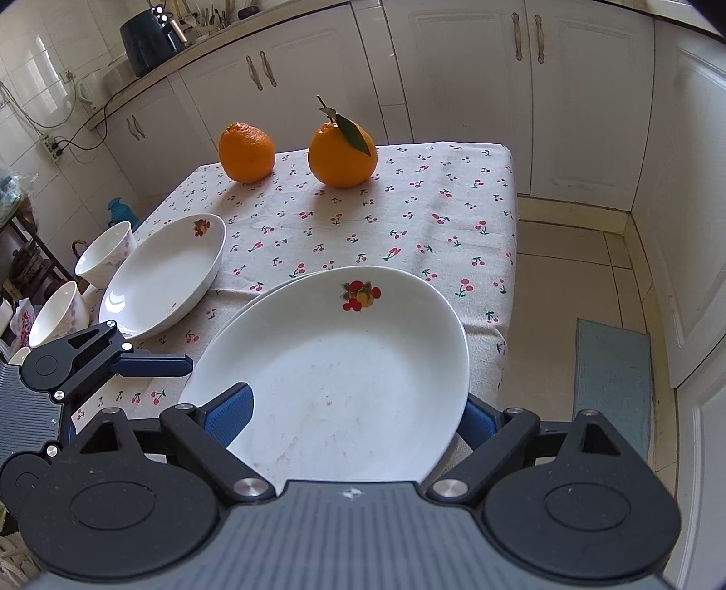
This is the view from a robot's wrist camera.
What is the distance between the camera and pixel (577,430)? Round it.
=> It's roughly 7 cm from the lens.
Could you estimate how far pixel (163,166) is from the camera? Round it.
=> Depth: 143 cm.
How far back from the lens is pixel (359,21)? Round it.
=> The camera is 69 cm from pixel (359,21).
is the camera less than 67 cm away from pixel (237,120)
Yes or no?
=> no
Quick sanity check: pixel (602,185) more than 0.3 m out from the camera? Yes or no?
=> yes
